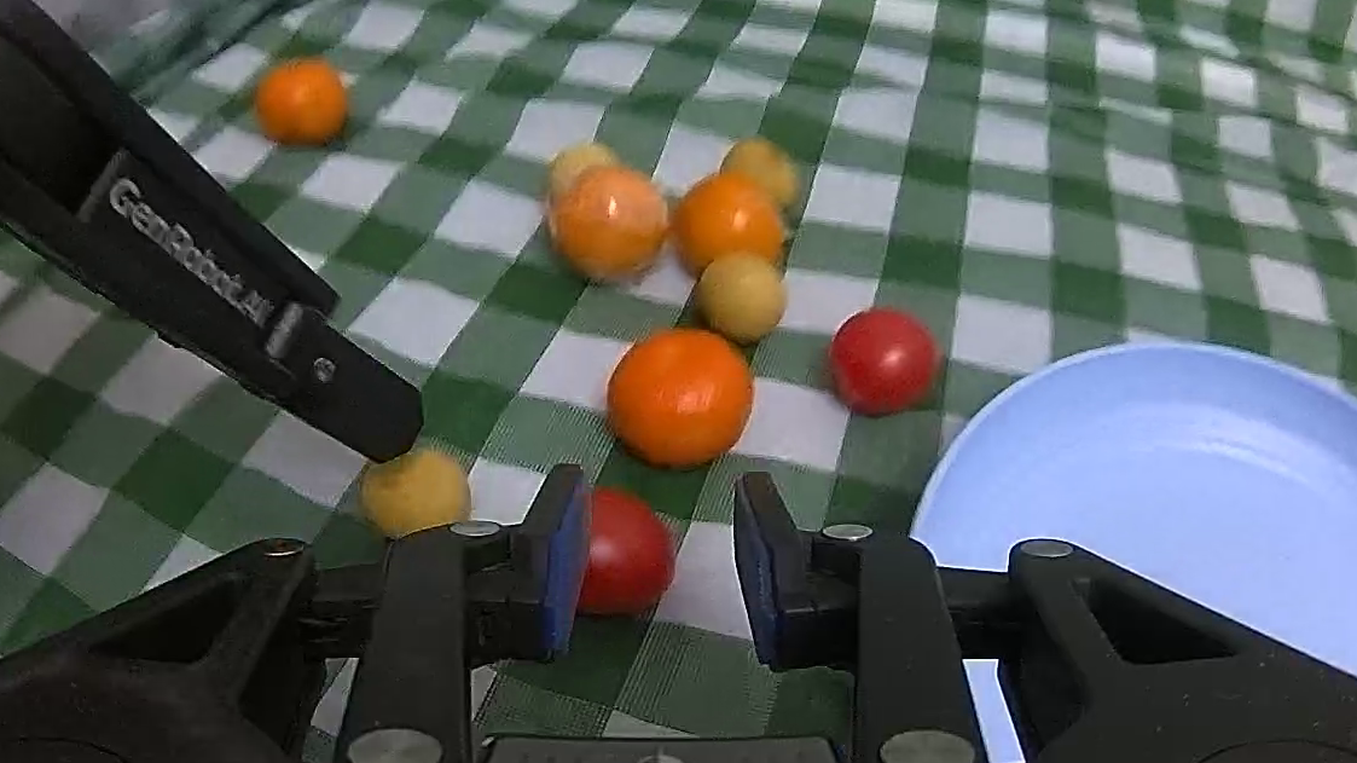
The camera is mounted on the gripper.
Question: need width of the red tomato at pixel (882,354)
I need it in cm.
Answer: 3.3 cm

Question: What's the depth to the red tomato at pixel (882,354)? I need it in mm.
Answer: 255 mm

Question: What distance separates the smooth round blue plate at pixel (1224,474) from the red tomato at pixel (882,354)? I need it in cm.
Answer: 11.6 cm

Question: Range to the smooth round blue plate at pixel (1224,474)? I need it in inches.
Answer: 9.1 in

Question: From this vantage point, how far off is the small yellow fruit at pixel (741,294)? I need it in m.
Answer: 0.282 m

